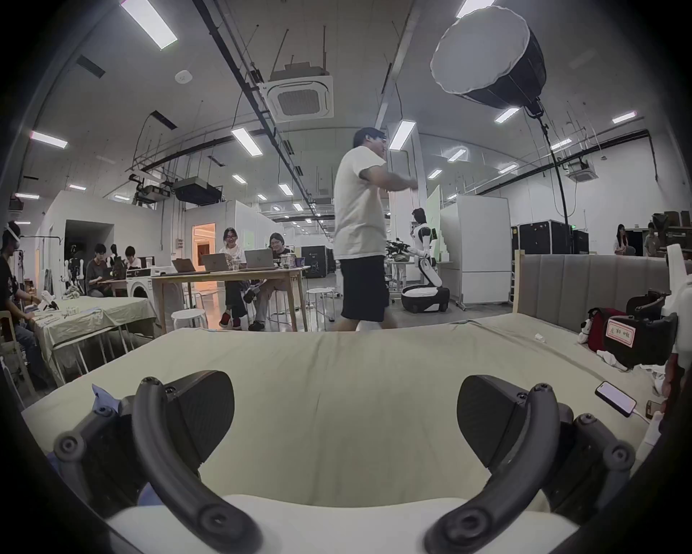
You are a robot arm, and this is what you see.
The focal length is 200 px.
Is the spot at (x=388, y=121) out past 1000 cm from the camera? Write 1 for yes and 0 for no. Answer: 0
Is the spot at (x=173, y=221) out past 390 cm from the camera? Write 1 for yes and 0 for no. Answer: 1
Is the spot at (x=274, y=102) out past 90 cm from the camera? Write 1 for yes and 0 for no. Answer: 1
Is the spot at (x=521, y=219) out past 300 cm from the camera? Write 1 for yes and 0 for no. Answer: 1
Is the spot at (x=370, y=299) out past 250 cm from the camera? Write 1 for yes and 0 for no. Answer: 0
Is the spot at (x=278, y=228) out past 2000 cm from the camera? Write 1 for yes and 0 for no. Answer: 0
